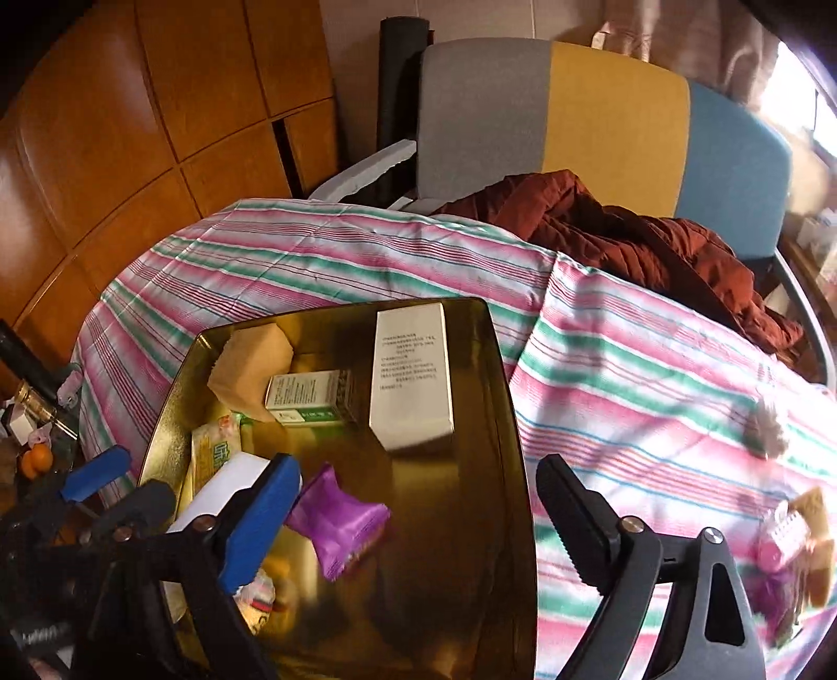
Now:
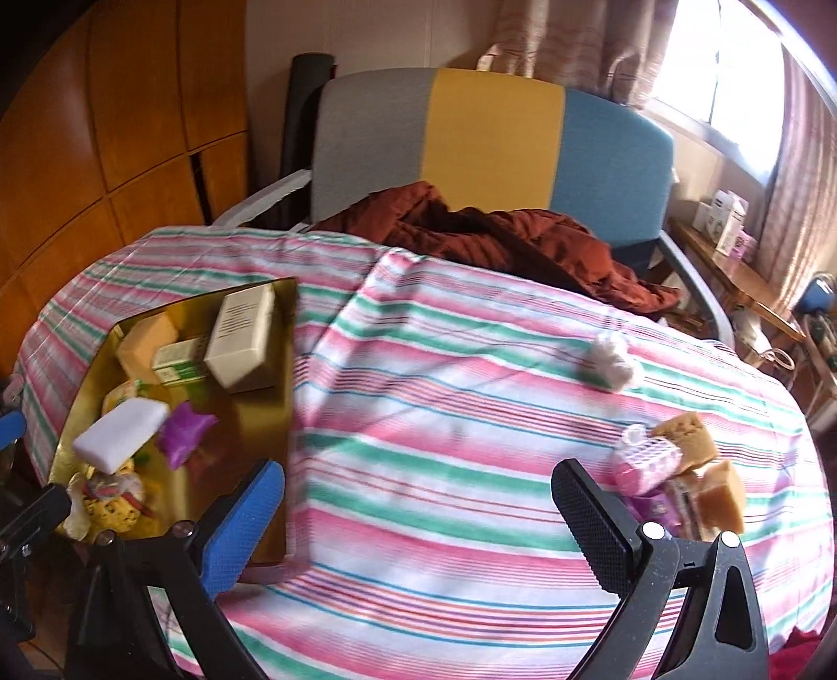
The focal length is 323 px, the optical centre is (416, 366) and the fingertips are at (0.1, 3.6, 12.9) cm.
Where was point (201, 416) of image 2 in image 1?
[363, 504]
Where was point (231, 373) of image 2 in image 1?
[401, 439]
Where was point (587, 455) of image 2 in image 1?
[745, 530]
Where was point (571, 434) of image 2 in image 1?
[737, 508]
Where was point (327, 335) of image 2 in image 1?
[515, 376]
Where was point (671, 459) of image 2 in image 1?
[801, 536]
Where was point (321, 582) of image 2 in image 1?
out of view
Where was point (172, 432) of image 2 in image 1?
[317, 527]
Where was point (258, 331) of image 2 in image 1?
[446, 385]
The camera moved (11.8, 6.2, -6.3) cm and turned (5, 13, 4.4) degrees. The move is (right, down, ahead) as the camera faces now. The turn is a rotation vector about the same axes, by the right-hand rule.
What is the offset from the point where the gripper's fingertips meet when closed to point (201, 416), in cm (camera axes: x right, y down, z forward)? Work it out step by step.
Same point in image 1: (363, 504)
Lens distortion: large, but it has little effect on this depth
Without the rotation = (363, 504) rotated by (-5, -13, -4.4) degrees = (293, 556)
Shift in y = 556 − 416 = 140 px
Pixels from centre = 556 − 366 = 190 px
Depth = (focal length × move down − pixels from centre × move ahead) ÷ shift = (323 × 6.2 − 190 × (-6.3)) ÷ 140 = (2002.6 − (-1197)) ÷ 140 = 3199.6 ÷ 140 = 22.9 cm
Right of the camera ≈ -18.4 cm
Down from the camera ≈ 4.2 cm
Offset = (right, down, depth) − fingertips = (-18.4, 4.2, 22.9) − (0.1, 3.6, 12.9) = (-18.5, 0.6, 10.0) cm
If I closed now, would that point be between the fingertips? no
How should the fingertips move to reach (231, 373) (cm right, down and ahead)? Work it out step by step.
Same point in image 1: (401, 439)
Lens distortion: large, but it has little effect on this depth
Without the rotation = (401, 439) rotated by (-5, -13, -4.4) degrees = (331, 477)
Shift in y = 477 − 373 = 104 px
Pixels from centre = 477 − 366 = 111 px
Depth = (focal length × move down − pixels from centre × move ahead) ÷ shift = (323 × 6.2 − 111 × (-6.3)) ÷ 104 = (2002.6 − (-699.3)) ÷ 104 = 2701.9 ÷ 104 = 26.0 cm
Right of the camera ≈ -16.9 cm
Down from the camera ≈ 0.6 cm
Offset = (right, down, depth) − fingertips = (-16.9, 0.6, 26.0) − (0.1, 3.6, 12.9) = (-17.0, -3.0, 13.1) cm
If I closed now, would that point be between the fingertips? no
